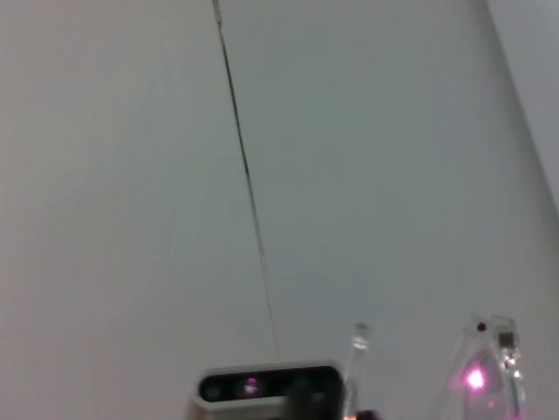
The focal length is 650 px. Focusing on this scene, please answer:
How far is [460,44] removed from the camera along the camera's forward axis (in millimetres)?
840

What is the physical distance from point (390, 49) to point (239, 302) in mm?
377

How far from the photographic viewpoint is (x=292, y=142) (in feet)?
2.682

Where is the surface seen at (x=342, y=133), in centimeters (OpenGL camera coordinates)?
(7.9, 9.6, -81.7)

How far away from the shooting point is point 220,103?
0.837 metres

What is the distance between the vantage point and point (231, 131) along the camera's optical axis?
2.711 ft

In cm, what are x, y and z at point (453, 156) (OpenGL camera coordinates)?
(21.5, 6.6, -80.1)

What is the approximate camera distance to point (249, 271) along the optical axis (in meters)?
0.778

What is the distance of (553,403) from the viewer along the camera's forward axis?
72.1 centimetres

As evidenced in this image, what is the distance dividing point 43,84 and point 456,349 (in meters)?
0.609

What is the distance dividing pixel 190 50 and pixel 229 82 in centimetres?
6.9

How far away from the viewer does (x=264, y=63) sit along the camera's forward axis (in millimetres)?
848

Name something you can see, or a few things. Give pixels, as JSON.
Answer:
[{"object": "glasses", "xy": [481, 375]}]

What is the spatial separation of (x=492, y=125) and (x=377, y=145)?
14.5cm

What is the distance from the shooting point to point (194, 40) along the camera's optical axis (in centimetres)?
86.3
